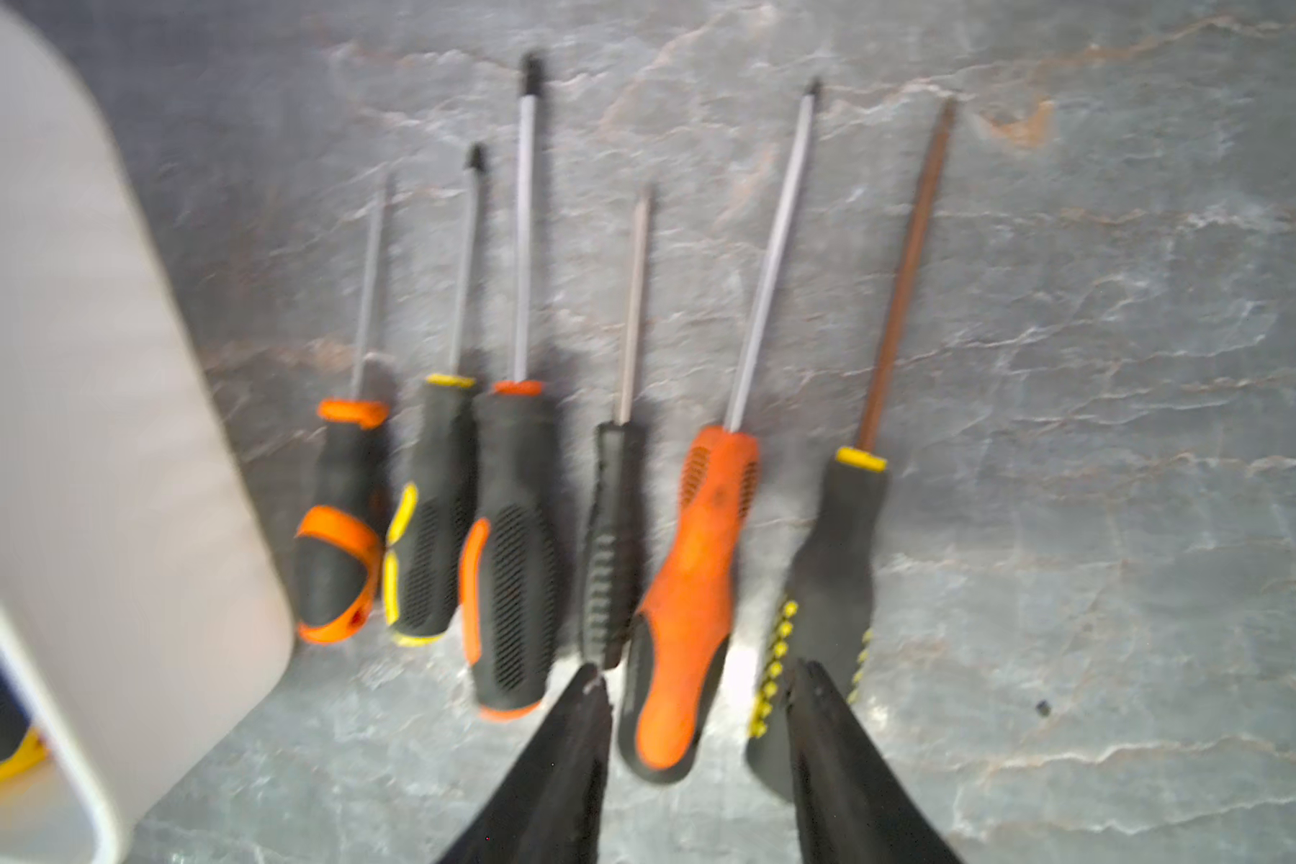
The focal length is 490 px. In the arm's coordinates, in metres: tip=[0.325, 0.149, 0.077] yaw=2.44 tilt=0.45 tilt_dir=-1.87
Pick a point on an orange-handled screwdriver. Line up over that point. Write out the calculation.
Orange-handled screwdriver: at (696, 540)
Going straight down, the gripper lands at: (725, 599)
Offset right in the picture ≈ -0.009 m
Offset up in the picture ≈ 0.016 m
Picture right, in the arm's axes = (cos(yaw), sin(yaw)) = (cos(2.44), sin(2.44)) = (-0.764, 0.645)
Picture up, in the arm's axes = (-sin(yaw), cos(yaw)) = (-0.645, -0.764)
Move = offset right · picture right + offset up · picture up = -0.009 · (-0.764, 0.645) + 0.016 · (-0.645, -0.764) = (-0.003, -0.018) m
New position = tip + move = (0.325, 0.149) + (-0.003, -0.018) = (0.322, 0.131) m
Length of the move = √((-0.003)² + (-0.018)²) = 0.018 m
Lined up before moving (within 0.02 m)? 0.018 < 0.02, so yes
